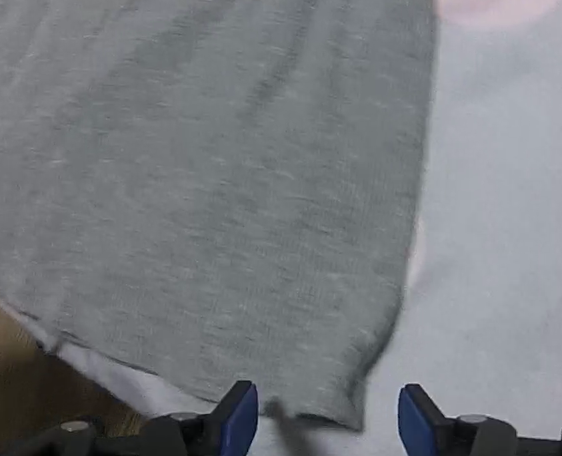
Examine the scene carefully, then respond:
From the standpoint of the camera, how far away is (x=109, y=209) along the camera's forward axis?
24.2 centimetres

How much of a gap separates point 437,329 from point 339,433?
0.06 meters

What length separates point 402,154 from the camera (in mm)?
206

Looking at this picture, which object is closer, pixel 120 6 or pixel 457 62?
pixel 457 62

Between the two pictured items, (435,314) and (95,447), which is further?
(435,314)

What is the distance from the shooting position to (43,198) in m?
0.25

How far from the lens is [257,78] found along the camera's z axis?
0.770 feet

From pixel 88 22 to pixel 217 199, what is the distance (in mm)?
157

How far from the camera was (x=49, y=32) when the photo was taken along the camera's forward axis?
0.942 ft

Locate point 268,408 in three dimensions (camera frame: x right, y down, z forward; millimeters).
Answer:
(-6, 75, 198)

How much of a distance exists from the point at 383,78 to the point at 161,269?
13.3cm

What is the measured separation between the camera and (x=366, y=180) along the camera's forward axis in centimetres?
20.9

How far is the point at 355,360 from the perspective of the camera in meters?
0.19

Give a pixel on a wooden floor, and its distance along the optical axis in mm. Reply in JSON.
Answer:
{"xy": [5, 360], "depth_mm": 829}

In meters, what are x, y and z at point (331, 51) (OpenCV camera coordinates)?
(0.023, -0.085, 0.227)

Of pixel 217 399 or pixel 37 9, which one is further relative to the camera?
pixel 37 9

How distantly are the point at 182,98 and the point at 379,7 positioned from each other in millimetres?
107

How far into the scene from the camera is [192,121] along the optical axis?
23.8cm
